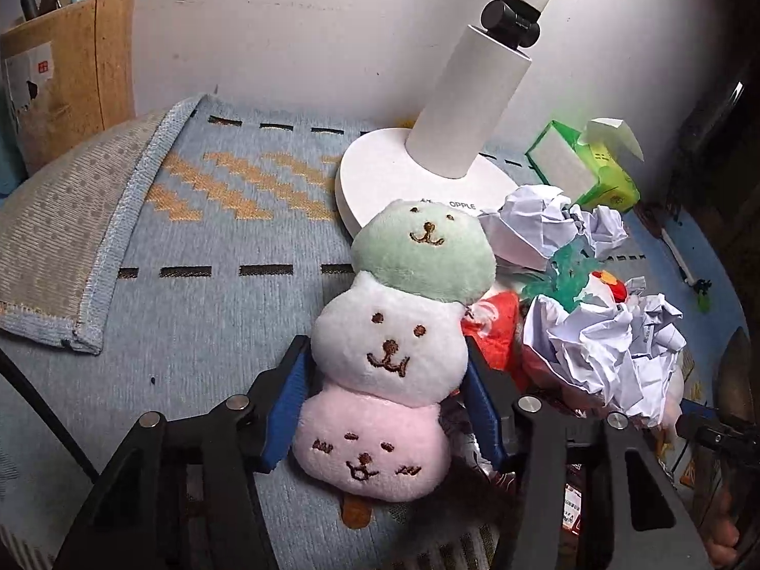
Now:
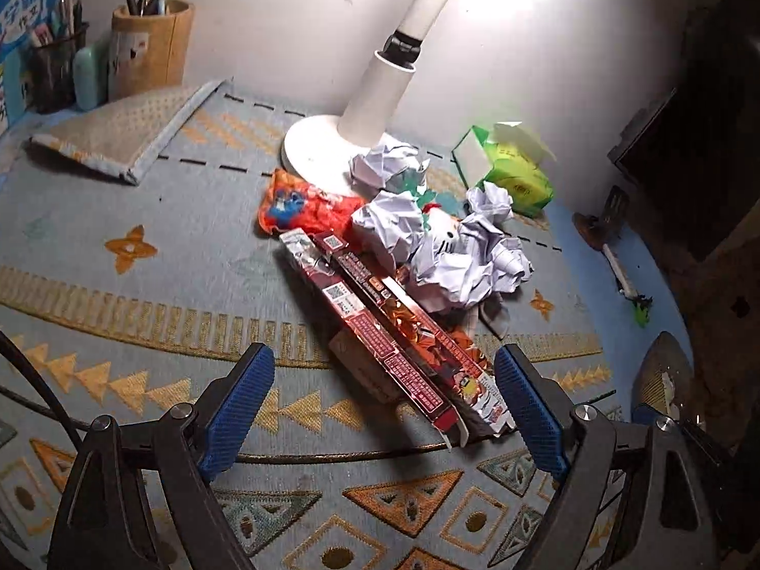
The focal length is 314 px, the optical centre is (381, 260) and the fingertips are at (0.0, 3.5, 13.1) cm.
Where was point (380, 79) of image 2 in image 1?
[489, 74]
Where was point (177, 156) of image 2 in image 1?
[154, 263]
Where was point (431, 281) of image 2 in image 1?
[634, 413]
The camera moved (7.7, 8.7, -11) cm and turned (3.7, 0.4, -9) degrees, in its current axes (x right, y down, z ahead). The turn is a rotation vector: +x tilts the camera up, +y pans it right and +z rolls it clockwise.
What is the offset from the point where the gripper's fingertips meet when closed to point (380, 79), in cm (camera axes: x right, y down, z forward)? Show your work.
Same point in image 1: (489, 74)
Lens distortion: too large to triangulate
Estimated depth ≈ 26.4 cm
Right of the camera ≈ -0.1 cm
Down from the camera ≈ -17.2 cm
From the fingertips = (right, down, depth) - fingertips = (-0.1, -17.2, 26.4) - (0.0, 3.5, 13.1) = (-0.1, -20.7, 13.3) cm
Would the fingertips close on that exact spot? no
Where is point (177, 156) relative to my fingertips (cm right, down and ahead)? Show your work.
Same point in image 1: (154, 263)
Lens distortion: too large to triangulate
Estimated depth ≈ 23.1 cm
Right of the camera ≈ -18.6 cm
Down from the camera ≈ -9.5 cm
From the fingertips = (right, down, depth) - fingertips = (-18.6, -9.5, 23.1) - (0.0, 3.5, 13.1) = (-18.6, -13.0, 10.0) cm
Would the fingertips close on that exact spot? no
